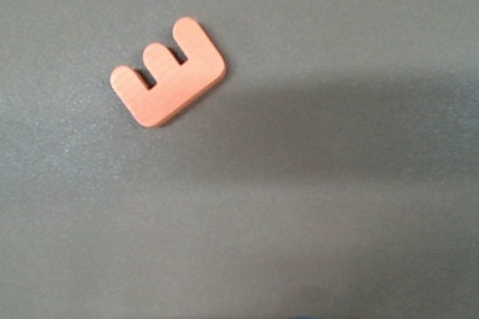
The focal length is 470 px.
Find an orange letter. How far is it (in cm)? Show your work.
Position in the image: (170, 78)
Edge pixels: (125, 107), (212, 41)
Size in the image = sqrt((212 - 125)**2 + (107 - 41)**2) = 109 px
True size ~ 3.2 cm
Depth = focal length * true size / size in the image = 470 * 3.2 / 109 = 13.8 cm
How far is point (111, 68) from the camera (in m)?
0.145
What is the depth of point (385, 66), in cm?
13.9
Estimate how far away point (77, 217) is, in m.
0.152
